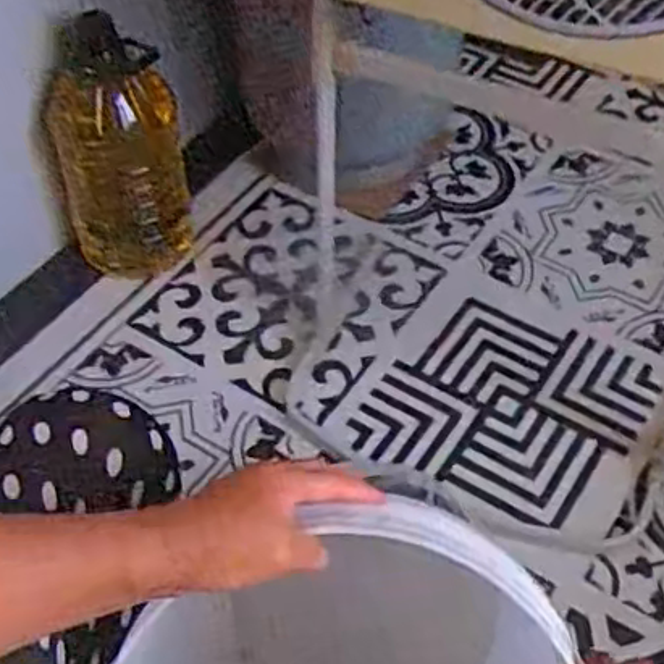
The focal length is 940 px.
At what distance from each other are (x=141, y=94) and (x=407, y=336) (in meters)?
0.446

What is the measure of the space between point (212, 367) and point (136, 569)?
0.705 m

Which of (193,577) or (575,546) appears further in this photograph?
(575,546)

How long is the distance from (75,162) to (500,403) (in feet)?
2.033

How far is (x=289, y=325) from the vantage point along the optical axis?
1.224 m

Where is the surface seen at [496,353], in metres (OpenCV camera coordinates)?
(0.212, 0.027, 1.202)

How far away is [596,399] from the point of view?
1.169 metres

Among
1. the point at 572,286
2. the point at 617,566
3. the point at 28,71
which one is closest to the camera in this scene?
the point at 617,566

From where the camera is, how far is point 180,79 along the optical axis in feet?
4.207

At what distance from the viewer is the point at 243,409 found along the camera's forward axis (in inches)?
45.06

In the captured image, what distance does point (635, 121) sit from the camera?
150.1 cm

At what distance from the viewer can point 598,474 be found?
108.4cm

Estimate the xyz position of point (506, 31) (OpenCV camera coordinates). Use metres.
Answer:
(0.141, -0.242, 0.758)

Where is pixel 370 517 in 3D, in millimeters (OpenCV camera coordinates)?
(23, 110, 551)

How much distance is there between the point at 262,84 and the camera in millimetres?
1232

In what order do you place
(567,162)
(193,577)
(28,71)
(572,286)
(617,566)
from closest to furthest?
1. (193,577)
2. (617,566)
3. (28,71)
4. (572,286)
5. (567,162)

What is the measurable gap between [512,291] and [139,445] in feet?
2.504

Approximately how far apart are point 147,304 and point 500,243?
0.494m

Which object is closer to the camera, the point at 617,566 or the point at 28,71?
the point at 617,566

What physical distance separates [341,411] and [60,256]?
475 mm

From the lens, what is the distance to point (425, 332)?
1.221 metres

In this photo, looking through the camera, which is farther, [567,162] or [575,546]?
[567,162]

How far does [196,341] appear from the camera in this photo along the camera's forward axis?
3.939 ft
